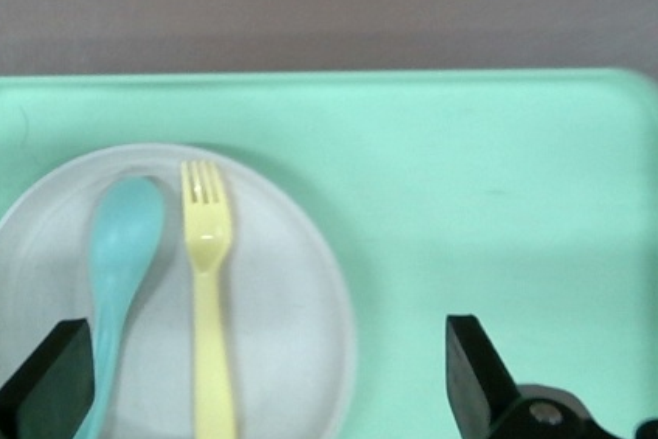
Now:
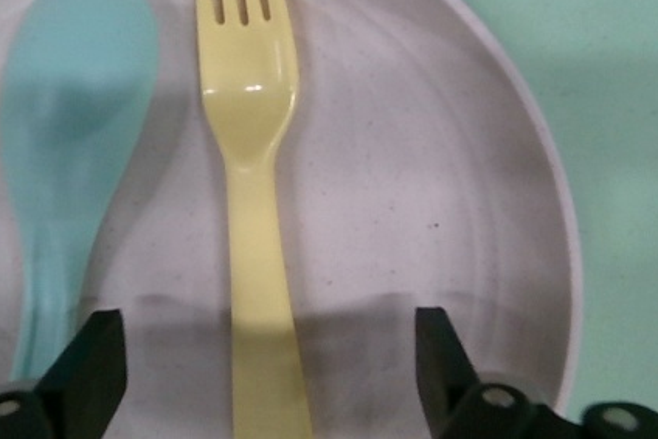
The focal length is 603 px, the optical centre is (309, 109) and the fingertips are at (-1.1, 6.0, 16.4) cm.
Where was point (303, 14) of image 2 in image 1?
[234, 199]
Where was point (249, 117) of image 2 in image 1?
[205, 249]
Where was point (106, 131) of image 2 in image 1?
[138, 252]
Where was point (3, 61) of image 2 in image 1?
[90, 214]
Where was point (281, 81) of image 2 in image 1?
[221, 233]
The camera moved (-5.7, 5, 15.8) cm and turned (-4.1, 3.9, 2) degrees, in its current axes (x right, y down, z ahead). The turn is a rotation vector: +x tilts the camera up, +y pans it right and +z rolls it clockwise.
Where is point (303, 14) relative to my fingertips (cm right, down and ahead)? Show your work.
In image 1: (234, 199)
Lens distortion: small
Corrected for the turn = (234, 199) rotated by (4.1, -3.9, -2) degrees = (195, 159)
Parallax in y = 159 − 14 = 145 px
Pixels from centre = 159 − 109 = 50 px
Depth = (focal length × move down − pixels from centre × move ahead) ÷ parallax = (603 × 5 − 50 × 15.8) ÷ 145 = (3015 − 790) ÷ 145 = 2225 ÷ 145 = 15.3 cm
Right of the camera = (x − centre x) × depth ÷ focal length = (303 − 309) × 15.3 ÷ 603 = -0.2 cm
Down from the camera = (y − centre y) × depth ÷ focal length = (14 − 109) × 15.3 ÷ 603 = -2.4 cm
From the fingertips = (right, down, depth) − fingertips = (-0.2, -2.4, 15.3) − (-1.1, 6.0, 16.4) = (0.9, -8.4, -1.1) cm
If I closed now, would that point be between the fingertips? no
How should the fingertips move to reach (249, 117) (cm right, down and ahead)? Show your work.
In image 1: (205, 249)
Lens distortion: small
Corrected for the turn = (205, 249) rotated by (4.1, -3.9, -2) degrees = (168, 210)
Parallax in y = 210 − 117 = 93 px
Pixels from centre = 210 − 109 = 101 px
Depth = (focal length × move down − pixels from centre × move ahead) ÷ parallax = (603 × 5 − 101 × 15.8) ÷ 93 = (3015 − 1595.8) ÷ 93 = 1419.2 ÷ 93 = 15.3 cm
Right of the camera = (x − centre x) × depth ÷ focal length = (249 − 309) × 15.3 ÷ 603 = -1.5 cm
Down from the camera = (y − centre y) × depth ÷ focal length = (117 − 109) × 15.3 ÷ 603 = 0.2 cm
From the fingertips = (right, down, depth) − fingertips = (-1.5, 0.2, 15.3) − (-1.1, 6.0, 16.4) = (-0.4, -5.8, -1.1) cm
If I closed now, would that point be between the fingertips? no
